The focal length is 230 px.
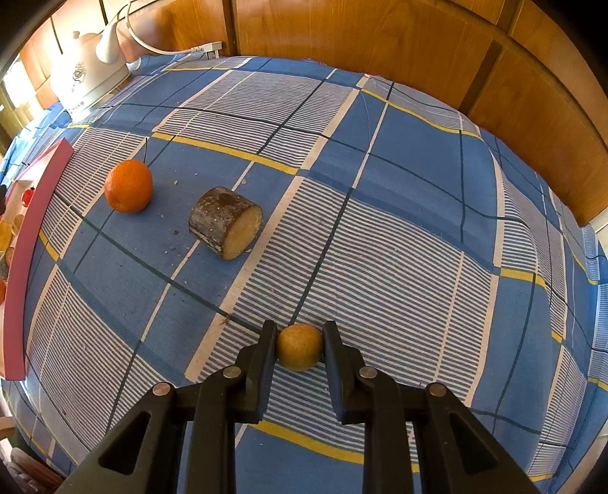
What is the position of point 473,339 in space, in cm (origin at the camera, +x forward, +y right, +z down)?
(12.1, 11.8, 5.0)

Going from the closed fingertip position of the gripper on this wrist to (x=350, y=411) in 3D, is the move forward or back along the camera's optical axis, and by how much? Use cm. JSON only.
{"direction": "back", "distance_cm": 6.5}

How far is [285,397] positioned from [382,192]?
14.6 cm

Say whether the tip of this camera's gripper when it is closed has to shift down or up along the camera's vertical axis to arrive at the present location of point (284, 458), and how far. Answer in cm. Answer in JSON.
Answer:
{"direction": "down", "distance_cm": 6.7}

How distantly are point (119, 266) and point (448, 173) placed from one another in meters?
0.276

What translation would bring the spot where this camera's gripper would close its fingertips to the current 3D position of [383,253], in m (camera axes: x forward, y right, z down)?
(0.010, 0.051, -0.044)

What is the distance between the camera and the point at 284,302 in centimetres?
12.7

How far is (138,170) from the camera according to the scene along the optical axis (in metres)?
0.123

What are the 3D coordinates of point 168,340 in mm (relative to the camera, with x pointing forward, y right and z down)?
(115, -75, 43)

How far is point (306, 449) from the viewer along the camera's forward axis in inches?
3.78

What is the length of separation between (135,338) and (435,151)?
0.285 meters

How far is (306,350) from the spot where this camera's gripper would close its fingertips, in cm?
2.5

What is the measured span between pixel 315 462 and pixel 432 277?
13.3 cm

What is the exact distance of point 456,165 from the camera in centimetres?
17.0

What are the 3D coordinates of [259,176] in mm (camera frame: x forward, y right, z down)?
(156, -29, -63)

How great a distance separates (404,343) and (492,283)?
94 mm

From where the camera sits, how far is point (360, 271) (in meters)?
0.134

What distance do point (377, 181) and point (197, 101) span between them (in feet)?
0.697

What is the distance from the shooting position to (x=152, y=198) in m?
0.149

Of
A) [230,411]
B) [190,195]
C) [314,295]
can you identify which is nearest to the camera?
[230,411]

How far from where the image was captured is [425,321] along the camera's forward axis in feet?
0.410

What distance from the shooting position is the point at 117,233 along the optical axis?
0.137 meters

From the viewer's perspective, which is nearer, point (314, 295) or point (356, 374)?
point (356, 374)

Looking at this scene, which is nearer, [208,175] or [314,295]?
[314,295]

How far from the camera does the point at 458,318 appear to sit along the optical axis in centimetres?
12.6

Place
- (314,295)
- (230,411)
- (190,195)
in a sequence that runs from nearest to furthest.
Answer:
(230,411), (314,295), (190,195)
